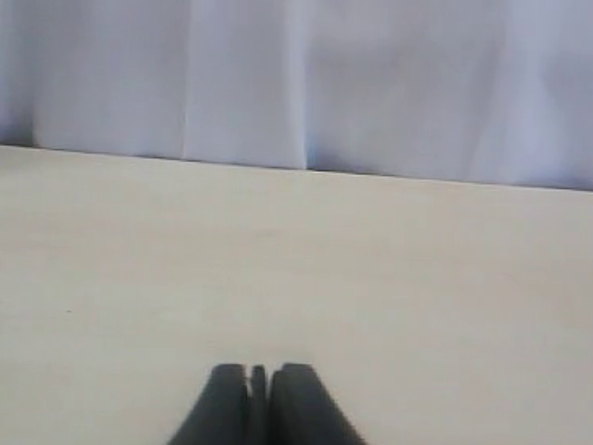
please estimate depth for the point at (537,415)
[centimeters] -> 42.2 cm.
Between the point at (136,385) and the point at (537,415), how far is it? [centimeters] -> 21.4 cm.
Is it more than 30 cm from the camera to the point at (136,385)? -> Yep.
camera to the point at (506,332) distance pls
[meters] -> 0.490 m.
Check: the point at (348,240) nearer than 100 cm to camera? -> Yep.
